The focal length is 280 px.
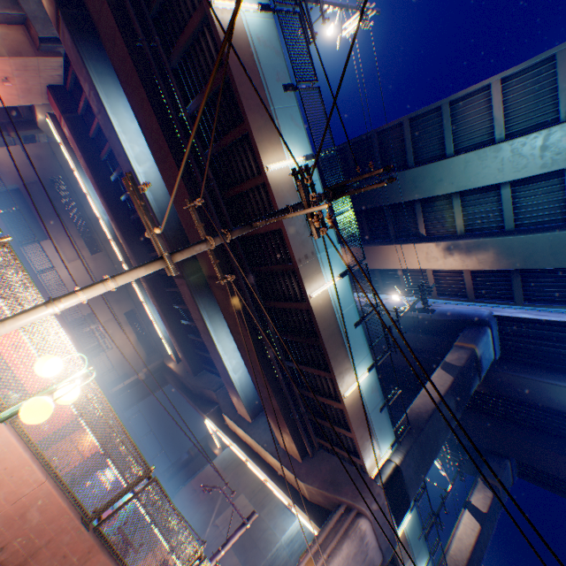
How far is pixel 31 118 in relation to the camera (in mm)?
28250

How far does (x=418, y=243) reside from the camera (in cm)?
2147

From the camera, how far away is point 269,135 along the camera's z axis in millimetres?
10016

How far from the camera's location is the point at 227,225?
12.9m

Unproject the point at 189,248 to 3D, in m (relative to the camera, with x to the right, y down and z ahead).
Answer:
(-1.76, -0.66, 5.34)

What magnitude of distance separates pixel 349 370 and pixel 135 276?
35.3ft

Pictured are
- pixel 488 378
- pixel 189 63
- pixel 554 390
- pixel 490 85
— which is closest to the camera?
pixel 189 63

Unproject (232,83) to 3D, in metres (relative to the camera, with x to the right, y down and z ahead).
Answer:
(-1.67, -6.55, 9.29)

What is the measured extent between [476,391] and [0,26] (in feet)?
148

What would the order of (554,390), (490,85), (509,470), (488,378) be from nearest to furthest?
(490,85), (554,390), (488,378), (509,470)

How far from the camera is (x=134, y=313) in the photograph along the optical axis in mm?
45625

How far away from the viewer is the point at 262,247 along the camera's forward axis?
12.6 metres

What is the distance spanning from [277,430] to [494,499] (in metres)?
21.6

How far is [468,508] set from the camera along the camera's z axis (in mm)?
23406

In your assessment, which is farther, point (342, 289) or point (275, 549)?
point (275, 549)

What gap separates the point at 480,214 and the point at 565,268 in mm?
5634

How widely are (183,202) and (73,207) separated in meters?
38.9

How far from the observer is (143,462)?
5.55m

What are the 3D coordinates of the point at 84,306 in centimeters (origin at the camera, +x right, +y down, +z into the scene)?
(-2870, 339, 4091)

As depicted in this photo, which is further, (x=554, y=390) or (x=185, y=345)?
(x=185, y=345)

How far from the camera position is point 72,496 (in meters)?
4.87

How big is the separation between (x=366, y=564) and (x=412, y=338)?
17.2 meters

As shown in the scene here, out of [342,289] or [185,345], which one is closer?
[342,289]
